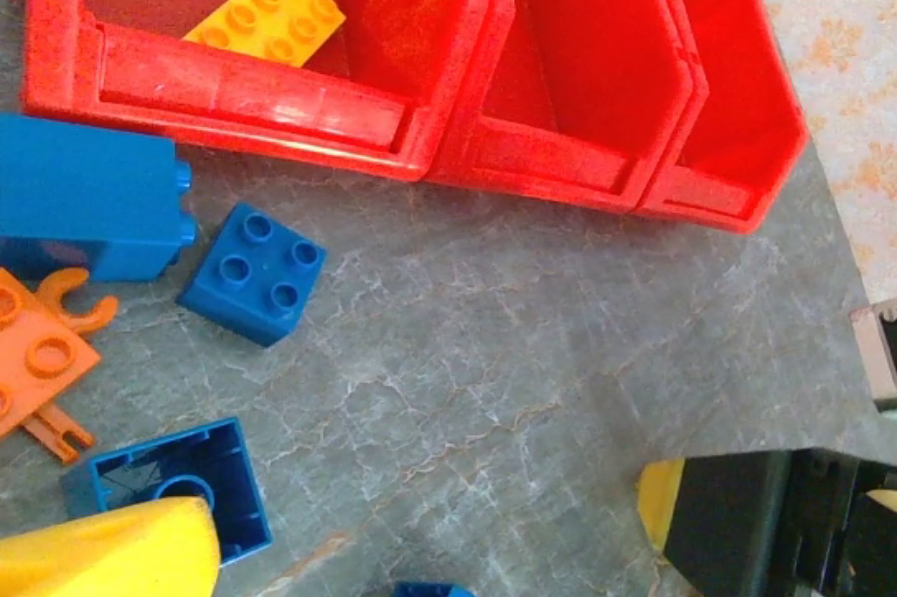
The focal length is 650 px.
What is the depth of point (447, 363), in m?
0.254
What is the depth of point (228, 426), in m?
0.155
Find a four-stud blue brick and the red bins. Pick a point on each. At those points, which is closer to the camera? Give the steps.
Four-stud blue brick: at (253, 271), depth: about 19.3 cm
Red bins: at (561, 164), depth: about 27.8 cm
Compare the depths: 19.3 < 27.8
Closer to the camera: four-stud blue brick
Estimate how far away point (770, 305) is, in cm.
44.9
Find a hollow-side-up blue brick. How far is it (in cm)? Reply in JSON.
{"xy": [173, 484], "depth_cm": 14.5}
